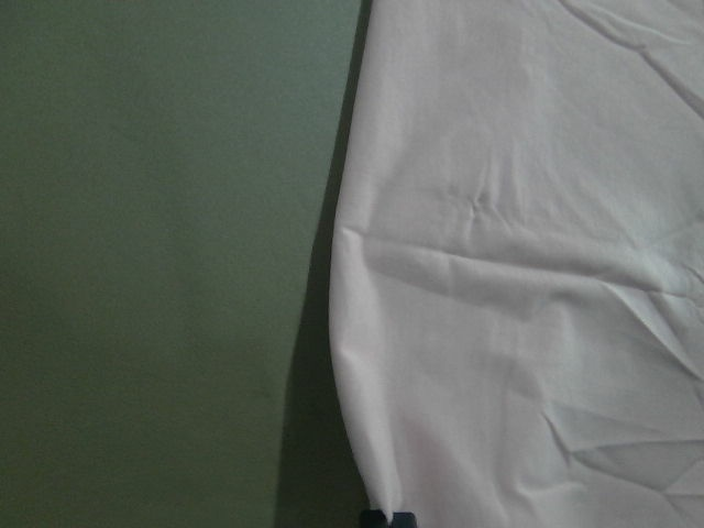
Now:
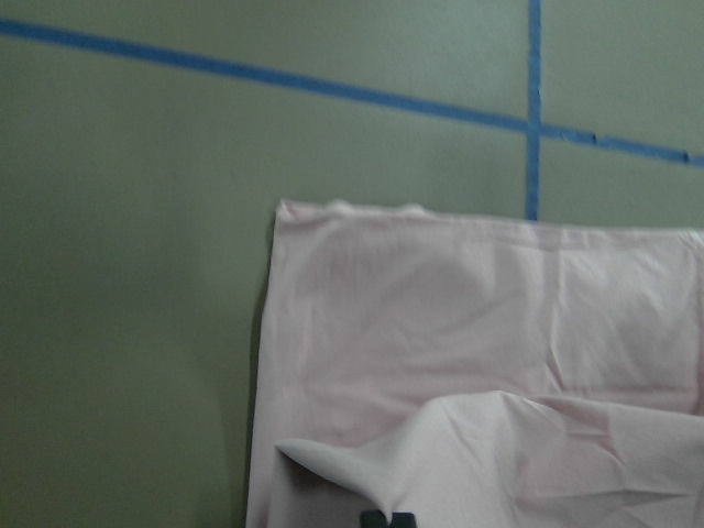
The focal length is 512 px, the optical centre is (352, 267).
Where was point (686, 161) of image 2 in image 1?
out of view
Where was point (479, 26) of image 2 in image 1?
out of view
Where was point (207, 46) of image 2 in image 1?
out of view
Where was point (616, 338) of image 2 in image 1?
out of view
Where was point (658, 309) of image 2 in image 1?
out of view
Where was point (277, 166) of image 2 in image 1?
out of view
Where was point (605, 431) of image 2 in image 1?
out of view
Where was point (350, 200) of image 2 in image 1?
out of view
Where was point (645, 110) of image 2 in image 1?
out of view
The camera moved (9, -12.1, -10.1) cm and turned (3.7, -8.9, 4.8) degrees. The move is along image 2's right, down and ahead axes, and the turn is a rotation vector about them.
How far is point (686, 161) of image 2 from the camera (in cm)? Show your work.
Same point in image 1: out of view, so can't triangulate
Depth ≈ 38.1 cm
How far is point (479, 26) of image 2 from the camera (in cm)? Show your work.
Same point in image 1: out of view, so can't triangulate
Depth ≈ 36.1 cm
